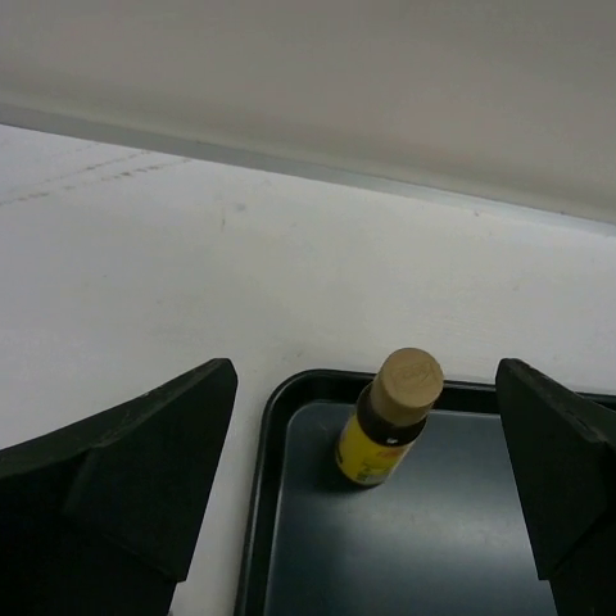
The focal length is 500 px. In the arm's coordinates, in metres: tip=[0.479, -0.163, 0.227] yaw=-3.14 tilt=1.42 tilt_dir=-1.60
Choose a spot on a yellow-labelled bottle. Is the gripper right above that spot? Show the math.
Yellow-labelled bottle: at (386, 422)
Where the gripper would land: (308, 501)
Gap right in the picture ≈ 0.026 m
Gap up in the picture ≈ 0.013 m
Picture right, in the arm's axes = (cos(yaw), sin(yaw)) = (cos(-3.14), sin(-3.14)) = (-1.000, -0.002)
Picture up, in the arm's axes = (-sin(yaw), cos(yaw)) = (0.002, -1.000)
Move = gap right × picture right + gap up × picture up = 0.026 × (-1.000, -0.002) + 0.013 × (0.002, -1.000) = (-0.026, -0.013) m
New position = tip + move = (0.479, -0.163) + (-0.026, -0.013) = (0.453, -0.176) m
Length of the move = √((-0.026)² + (-0.013)²) = 0.029 m
Lined up (within 0.02 m)? 0.029 ≥ 0.02, so no
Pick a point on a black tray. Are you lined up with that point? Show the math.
Black tray: at (430, 542)
Where the gripper would land: (308, 501)
Gap right in the picture ≈ 0.082 m
Gap up in the picture ≈ -0.023 m
Picture right, in the arm's axes = (cos(yaw), sin(yaw)) = (cos(-3.14), sin(-3.14)) = (-1.000, -0.002)
Picture up, in the arm's axes = (-sin(yaw), cos(yaw)) = (0.002, -1.000)
Move = gap right × picture right + gap up × picture up = 0.082 × (-1.000, -0.002) + (-0.023) × (0.002, -1.000) = (-0.082, 0.023) m
New position = tip + move = (0.479, -0.163) + (-0.082, 0.023) = (0.397, -0.140) m
Length of the move = √((-0.082)² + 0.023²) = 0.085 m
Lined up (within 0.02 m)? 0.085 ≥ 0.02, so no
